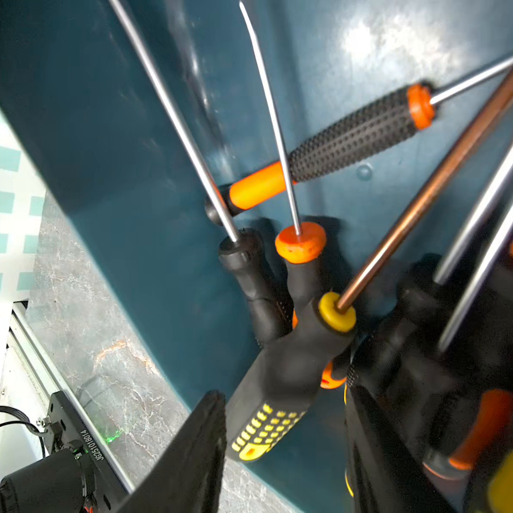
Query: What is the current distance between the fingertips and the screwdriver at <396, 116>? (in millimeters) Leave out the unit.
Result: 91
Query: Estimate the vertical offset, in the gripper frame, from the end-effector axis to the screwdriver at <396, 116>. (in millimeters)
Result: up by 83
